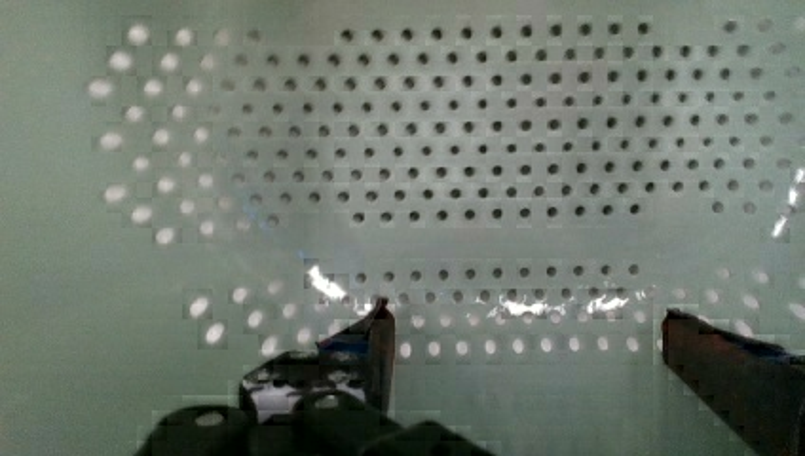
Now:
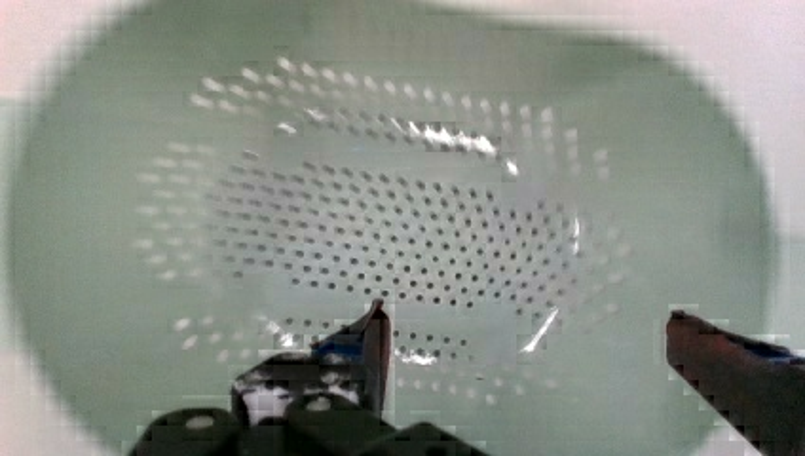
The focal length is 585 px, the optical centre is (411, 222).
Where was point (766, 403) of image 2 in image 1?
on the gripper
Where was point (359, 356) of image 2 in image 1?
on the gripper
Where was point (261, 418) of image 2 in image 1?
on the gripper
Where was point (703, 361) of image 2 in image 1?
on the gripper
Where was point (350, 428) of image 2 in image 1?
on the gripper
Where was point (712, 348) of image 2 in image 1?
on the gripper
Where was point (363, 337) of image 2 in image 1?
on the gripper
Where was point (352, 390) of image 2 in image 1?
on the gripper
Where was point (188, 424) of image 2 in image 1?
on the gripper
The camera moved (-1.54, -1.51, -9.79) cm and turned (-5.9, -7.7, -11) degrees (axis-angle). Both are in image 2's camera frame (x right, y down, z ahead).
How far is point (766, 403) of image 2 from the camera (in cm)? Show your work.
In image 1: it moves with the camera, so can't triangulate
Depth by eye ≈ 12.5 cm
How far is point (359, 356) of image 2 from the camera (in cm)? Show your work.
In image 1: it moves with the camera, so can't triangulate
Depth by eye ≈ 12.4 cm
